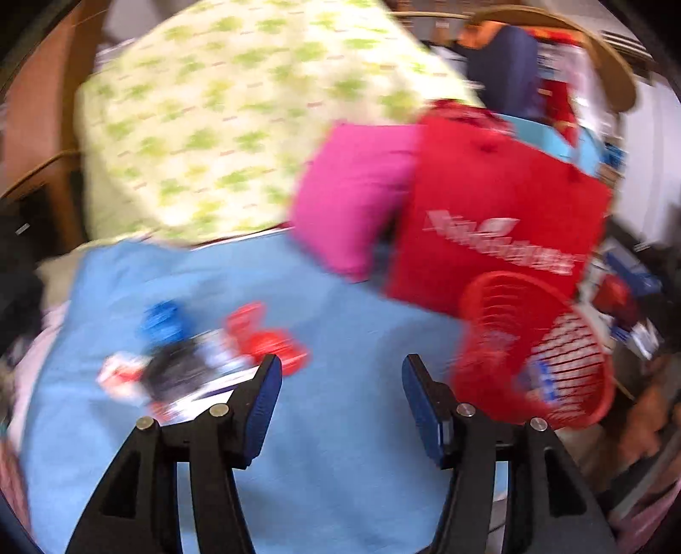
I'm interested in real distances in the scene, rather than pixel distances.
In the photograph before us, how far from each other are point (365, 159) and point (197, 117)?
0.736 metres

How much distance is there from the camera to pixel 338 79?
0.586 metres

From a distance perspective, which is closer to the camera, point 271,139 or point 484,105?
point 484,105

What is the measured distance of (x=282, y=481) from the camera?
210mm

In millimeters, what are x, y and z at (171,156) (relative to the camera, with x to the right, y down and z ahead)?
(-622, -501, 723)

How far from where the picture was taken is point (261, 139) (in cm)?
83.9

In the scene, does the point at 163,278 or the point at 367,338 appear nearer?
the point at 367,338

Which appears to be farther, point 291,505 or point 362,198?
point 362,198

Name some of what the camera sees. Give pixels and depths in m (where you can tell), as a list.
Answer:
- green-patterned quilt [238, 119]: 0.777 m
- blue blanket [341, 324]: 0.416 m
- pink cushion [353, 200]: 0.495 m
- red crumpled wrapper [264, 337]: 0.321 m
- red plastic basket [532, 341]

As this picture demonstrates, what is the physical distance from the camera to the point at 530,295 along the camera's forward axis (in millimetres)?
316

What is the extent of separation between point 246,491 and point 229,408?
0.214 m

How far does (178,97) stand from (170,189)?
38.1 cm

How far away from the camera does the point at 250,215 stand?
839mm

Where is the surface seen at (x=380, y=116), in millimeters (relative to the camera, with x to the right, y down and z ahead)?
(112, -481, 592)

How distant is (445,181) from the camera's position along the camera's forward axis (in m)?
0.319

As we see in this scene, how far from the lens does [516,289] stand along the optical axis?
12.49 inches

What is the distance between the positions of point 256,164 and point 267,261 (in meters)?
0.500

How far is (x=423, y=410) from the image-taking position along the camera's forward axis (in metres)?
0.083
